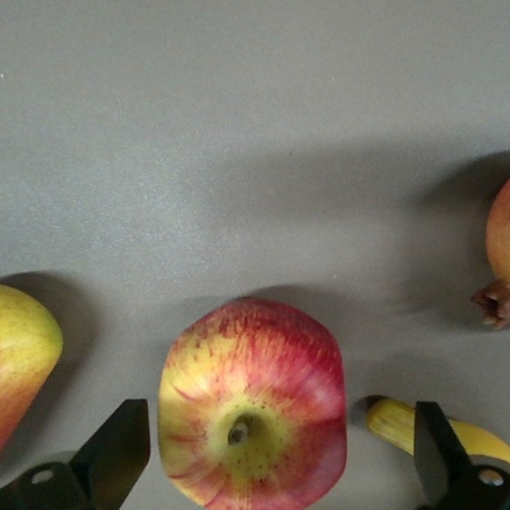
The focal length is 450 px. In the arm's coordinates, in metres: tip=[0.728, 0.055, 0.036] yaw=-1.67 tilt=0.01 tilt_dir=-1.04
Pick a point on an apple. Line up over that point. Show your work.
Apple: at (253, 427)
Going straight down, the gripper lands at: (281, 425)
Gap right in the picture ≈ -0.007 m
Gap up in the picture ≈ 0.009 m
Picture right, in the arm's axes = (cos(yaw), sin(yaw)) = (cos(-1.67), sin(-1.67)) = (-0.099, -0.995)
Picture up, in the arm's axes = (-sin(yaw), cos(yaw)) = (0.995, -0.099)
Move = gap right × picture right + gap up × picture up = -0.007 × (-0.099, -0.995) + 0.009 × (0.995, -0.099) = (0.010, 0.006) m
Target = tip + move = (0.728, 0.055) + (0.010, 0.006) = (0.738, 0.061) m
Distance to move = √(0.010² + 0.006²) = 0.012 m
Lined up before moving (within 0.02 m)? 0.012 < 0.02, so yes
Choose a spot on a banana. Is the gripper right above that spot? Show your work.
Banana: at (390, 418)
Going straight down, the gripper lands at: (281, 425)
Gap right in the picture ≈ 0.045 m
Gap up in the picture ≈ -0.011 m
Picture right, in the arm's axes = (cos(yaw), sin(yaw)) = (cos(-1.67), sin(-1.67)) = (-0.099, -0.995)
Picture up, in the arm's axes = (-sin(yaw), cos(yaw)) = (0.995, -0.099)
Move = gap right × picture right + gap up × picture up = 0.045 × (-0.099, -0.995) + (-0.011) × (0.995, -0.099) = (-0.015, -0.044) m
Target = tip + move = (0.728, 0.055) + (-0.015, -0.044) = (0.713, 0.011) m
Distance to move = √((-0.015)² + (-0.044)²) = 0.046 m
Lined up (within 0.02 m)? 0.046 ≥ 0.02, so no
